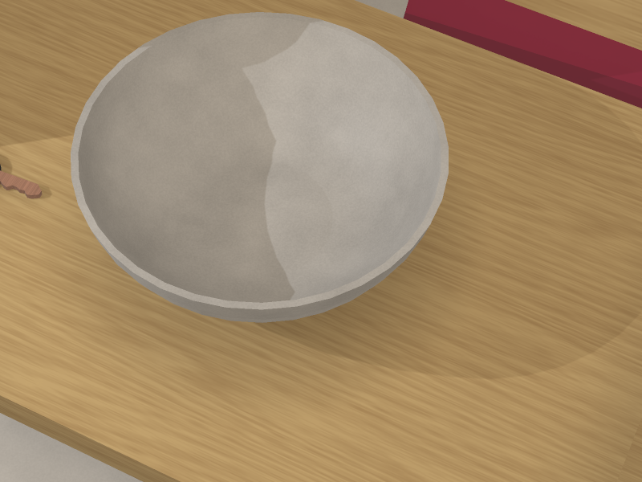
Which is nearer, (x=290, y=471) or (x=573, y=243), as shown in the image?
(x=290, y=471)

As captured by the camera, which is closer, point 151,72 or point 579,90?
point 151,72

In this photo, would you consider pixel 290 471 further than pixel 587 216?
No

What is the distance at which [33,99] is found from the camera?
26.96 inches

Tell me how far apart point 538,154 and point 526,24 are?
9.5 cm

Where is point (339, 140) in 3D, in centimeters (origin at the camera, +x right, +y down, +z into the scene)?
(0.8, -4.3, 66.0)

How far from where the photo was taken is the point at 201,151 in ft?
2.17

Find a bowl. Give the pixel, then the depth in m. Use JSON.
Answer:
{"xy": [259, 165], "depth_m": 0.660}

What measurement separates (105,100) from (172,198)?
51 millimetres

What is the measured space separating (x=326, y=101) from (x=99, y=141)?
0.332 feet

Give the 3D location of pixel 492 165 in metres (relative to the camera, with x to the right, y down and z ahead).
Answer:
(0.074, -0.033, 0.667)

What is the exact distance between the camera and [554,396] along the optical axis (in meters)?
0.60

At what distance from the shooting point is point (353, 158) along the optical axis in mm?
656

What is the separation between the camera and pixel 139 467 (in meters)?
0.59

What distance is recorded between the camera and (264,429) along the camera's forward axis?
59.1 cm

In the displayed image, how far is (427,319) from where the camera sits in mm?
621

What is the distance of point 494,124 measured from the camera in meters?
0.68

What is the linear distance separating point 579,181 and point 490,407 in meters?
0.12
